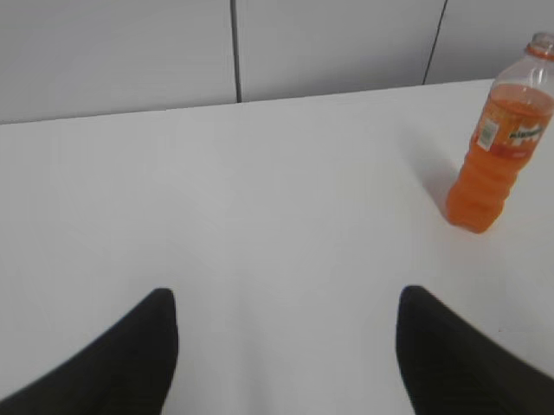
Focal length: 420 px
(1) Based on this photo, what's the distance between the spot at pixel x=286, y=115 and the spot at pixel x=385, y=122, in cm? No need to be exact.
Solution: 16cm
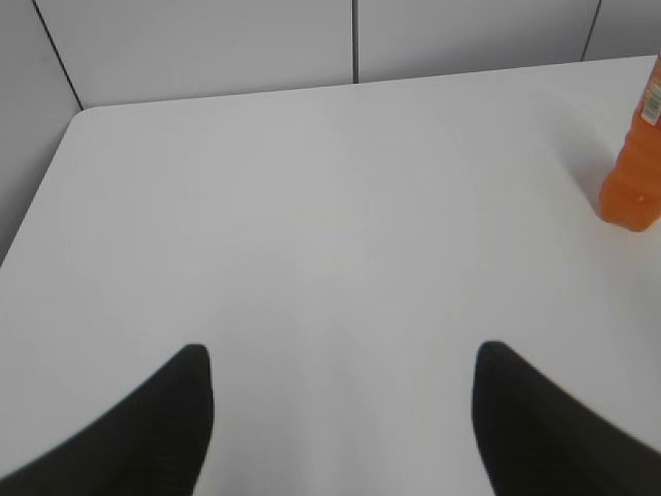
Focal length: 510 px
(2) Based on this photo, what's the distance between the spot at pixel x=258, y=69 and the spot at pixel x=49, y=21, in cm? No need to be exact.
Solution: 27cm
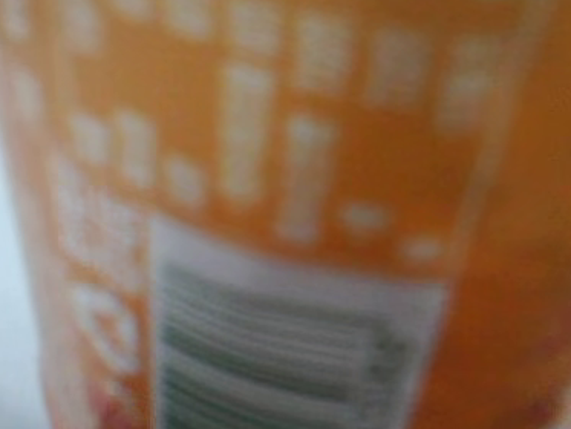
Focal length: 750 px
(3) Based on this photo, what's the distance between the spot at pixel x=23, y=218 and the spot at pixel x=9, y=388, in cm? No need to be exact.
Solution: 7cm
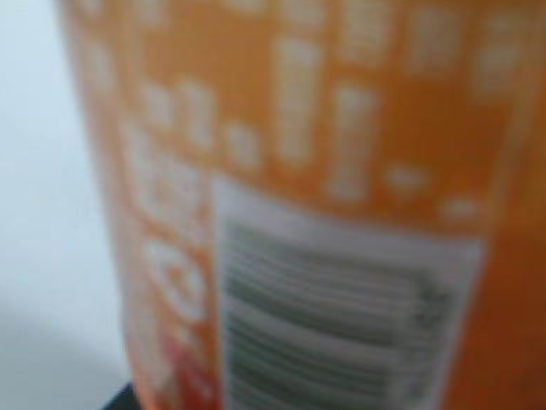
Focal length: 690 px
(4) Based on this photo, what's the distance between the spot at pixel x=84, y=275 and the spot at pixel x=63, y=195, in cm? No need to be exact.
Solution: 4cm
